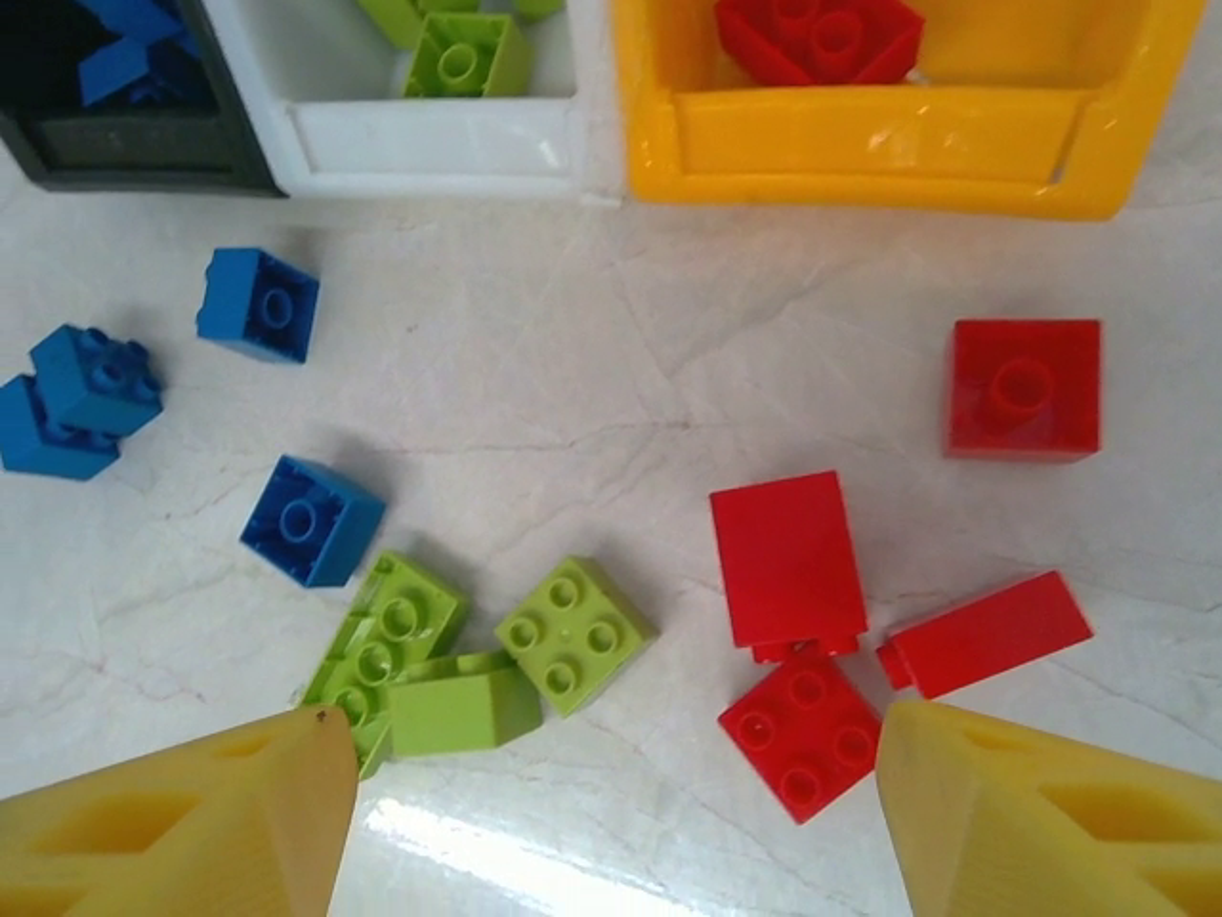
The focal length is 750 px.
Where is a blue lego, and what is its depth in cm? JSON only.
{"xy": [312, 526], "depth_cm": 23.3}
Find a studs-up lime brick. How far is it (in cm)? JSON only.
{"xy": [575, 631], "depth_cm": 20.5}
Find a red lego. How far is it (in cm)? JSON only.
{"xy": [1024, 621], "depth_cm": 16.2}
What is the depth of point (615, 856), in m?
0.211
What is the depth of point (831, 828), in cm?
19.5
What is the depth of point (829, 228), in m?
0.219
